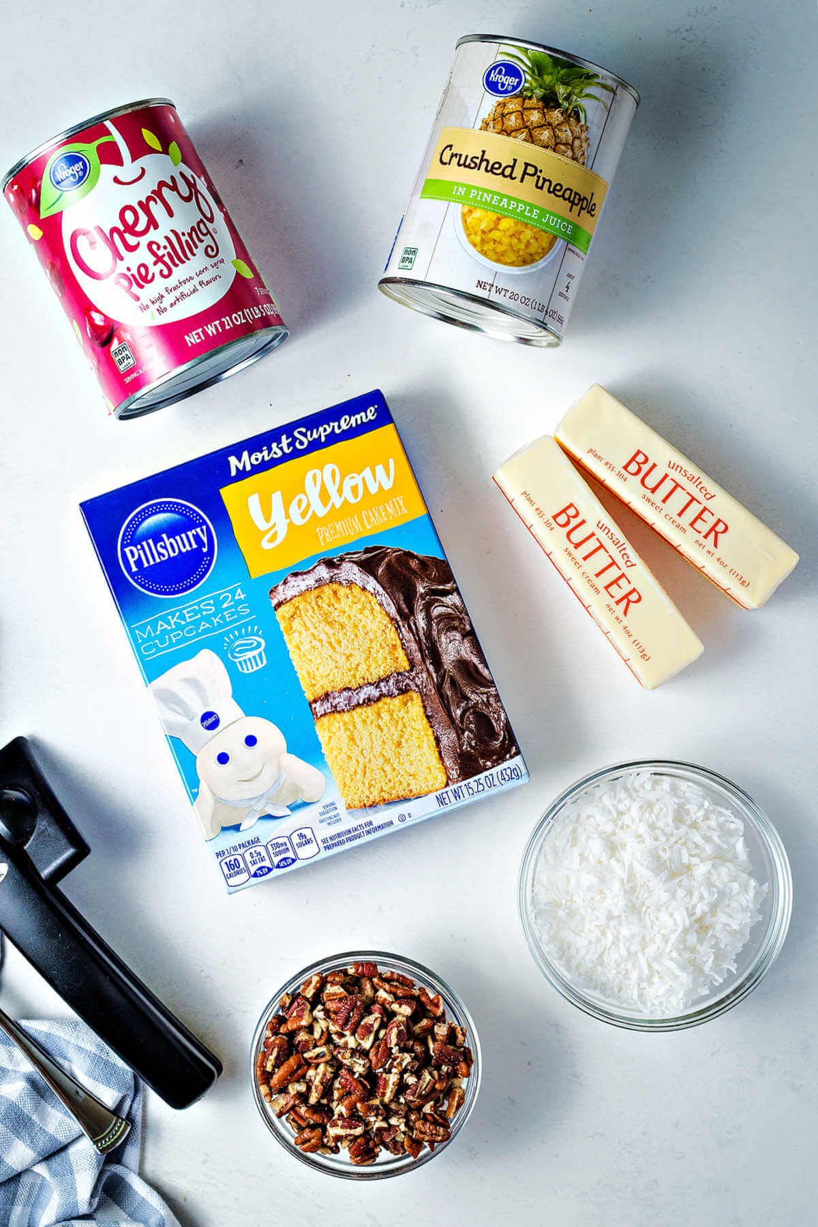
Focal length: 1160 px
Give the depth of the glass bowl of chopped pecan at pixel (366, 1065) relative to the camera.
A. 184.7 centimeters
B. 96.3 centimeters
C. 50.2 centimeters
D. 354.3 centimeters
-> C
Tell me the distance between the camera and the surface at (803, 629).
A. 102.5 centimeters
B. 54.7 centimeters
-> B
is the camera less than 97 centimeters away from the glass bowl at pixel (759, 932)
A. Yes
B. No
-> A
Where along the depth axis is the crushed pineapple can at pixel (509, 189), counting from the camera?
A. 46.4 centimeters
B. 98.7 centimeters
-> A
Please report the distance between the lens and the stick of butter at pixel (598, 562).
A. 87.1 centimeters
B. 50.9 centimeters
-> B
Need depth of the glass bowl of shredded coconut at pixel (655, 895) from the camera.
A. 23.4 centimeters
B. 49.9 centimeters
C. 34.2 centimeters
-> B
What's the spatial distance between the glass bowl of chopped pecan at pixel (366, 1065) and the crushed pineapple can at pixel (509, 189)?
A. 37.2 centimeters
B. 19.7 centimeters
-> A
From where this photo was taken, how far away is the surface at (475, 729)?
A. 50.8 centimeters
B. 29.3 centimeters
-> A
